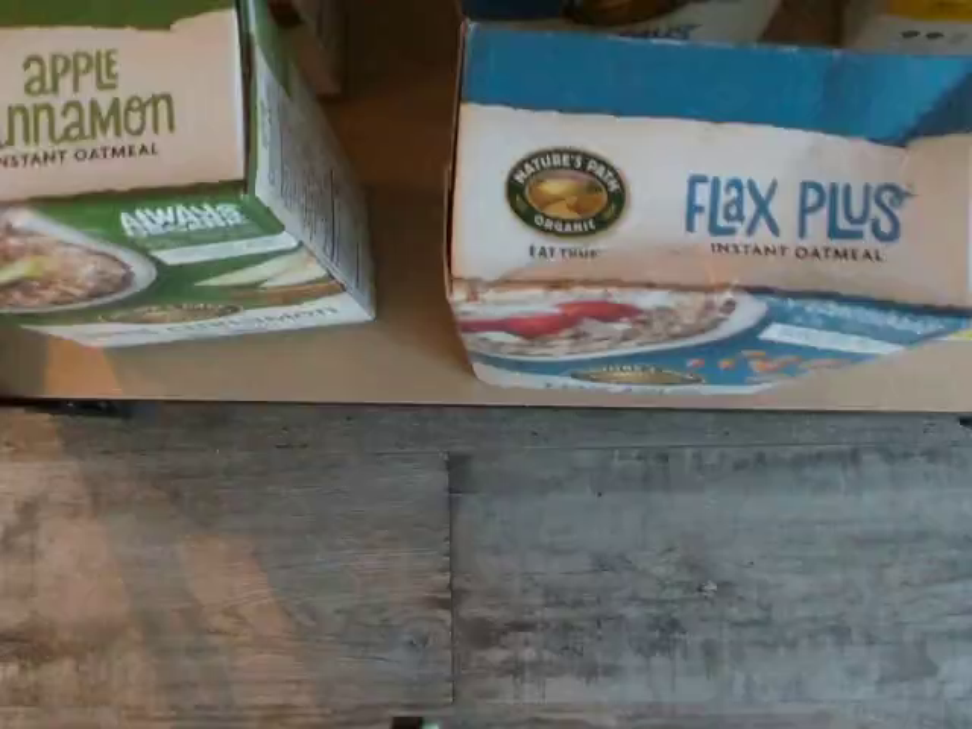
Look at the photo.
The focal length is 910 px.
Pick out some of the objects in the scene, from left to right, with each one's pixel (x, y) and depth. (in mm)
green oatmeal box: [169, 172], 215 mm
blue oatmeal box: [629, 214], 219 mm

